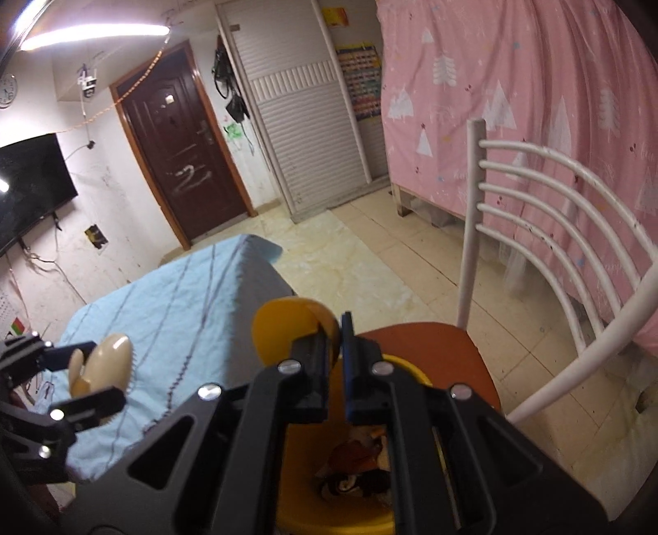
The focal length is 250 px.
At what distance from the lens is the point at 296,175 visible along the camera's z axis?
1912 millimetres

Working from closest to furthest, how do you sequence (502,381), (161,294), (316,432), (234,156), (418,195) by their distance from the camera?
1. (161,294)
2. (316,432)
3. (502,381)
4. (418,195)
5. (234,156)

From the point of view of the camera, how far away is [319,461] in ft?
1.110

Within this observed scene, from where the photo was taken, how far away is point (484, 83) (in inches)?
28.67

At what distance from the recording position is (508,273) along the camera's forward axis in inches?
36.26

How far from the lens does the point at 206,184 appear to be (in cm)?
223.7

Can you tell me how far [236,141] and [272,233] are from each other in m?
1.001

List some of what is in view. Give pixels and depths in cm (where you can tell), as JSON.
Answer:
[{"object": "bin", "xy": [304, 505]}, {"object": "small yellow disc", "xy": [283, 329], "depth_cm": 10.0}]

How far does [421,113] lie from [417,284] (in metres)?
0.892

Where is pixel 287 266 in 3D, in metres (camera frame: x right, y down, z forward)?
(-0.300, 0.048, 1.648)

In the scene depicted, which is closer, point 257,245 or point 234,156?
point 257,245

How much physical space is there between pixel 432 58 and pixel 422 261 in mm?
1090

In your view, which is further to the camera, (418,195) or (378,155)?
(378,155)

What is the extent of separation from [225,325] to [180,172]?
8.179ft

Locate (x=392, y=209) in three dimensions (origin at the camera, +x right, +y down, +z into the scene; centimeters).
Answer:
(45.2, -38.3, 186.8)

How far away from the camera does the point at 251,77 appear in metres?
1.406

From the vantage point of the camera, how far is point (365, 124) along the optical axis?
6.287 ft

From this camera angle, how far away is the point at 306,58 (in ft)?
4.782
